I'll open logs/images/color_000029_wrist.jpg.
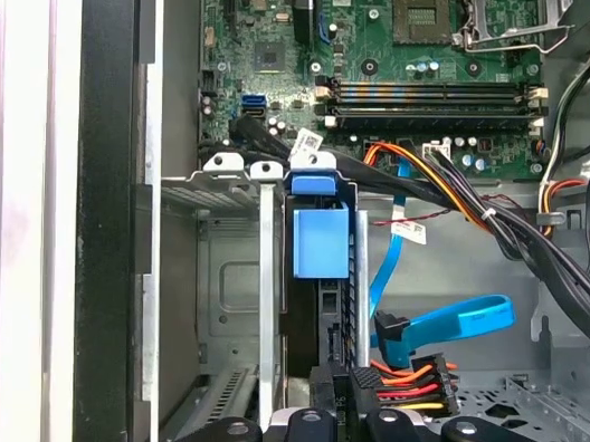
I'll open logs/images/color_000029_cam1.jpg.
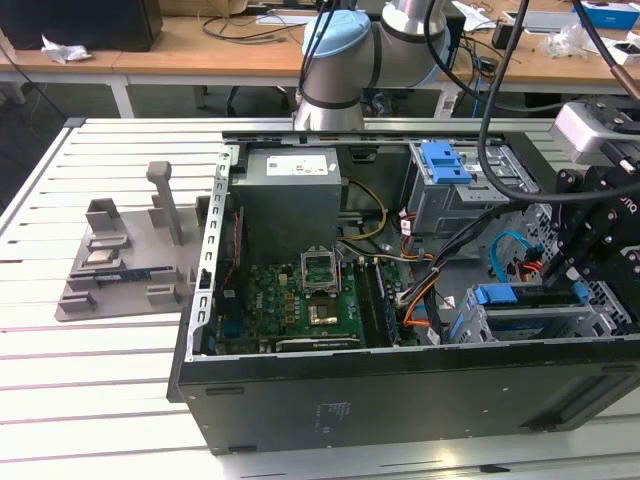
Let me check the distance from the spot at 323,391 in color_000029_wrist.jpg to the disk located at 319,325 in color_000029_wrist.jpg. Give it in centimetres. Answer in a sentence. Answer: The spot at 323,391 in color_000029_wrist.jpg and the disk located at 319,325 in color_000029_wrist.jpg sit about 3.2 centimetres from each other.
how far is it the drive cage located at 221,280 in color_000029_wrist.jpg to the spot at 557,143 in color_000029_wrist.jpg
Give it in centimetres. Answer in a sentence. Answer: The drive cage located at 221,280 in color_000029_wrist.jpg and the spot at 557,143 in color_000029_wrist.jpg are 25.7 centimetres apart.
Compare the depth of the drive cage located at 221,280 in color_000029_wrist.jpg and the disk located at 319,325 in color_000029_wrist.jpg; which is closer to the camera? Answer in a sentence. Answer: The drive cage located at 221,280 in color_000029_wrist.jpg and the disk located at 319,325 in color_000029_wrist.jpg differ in depth, and the closer of them is the disk.
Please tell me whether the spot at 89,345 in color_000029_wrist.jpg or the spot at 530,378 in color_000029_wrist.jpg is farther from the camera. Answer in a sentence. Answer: Ranking the spot at 89,345 in color_000029_wrist.jpg and the spot at 530,378 in color_000029_wrist.jpg by depth, the farther comes out as the spot at 530,378 in color_000029_wrist.jpg.
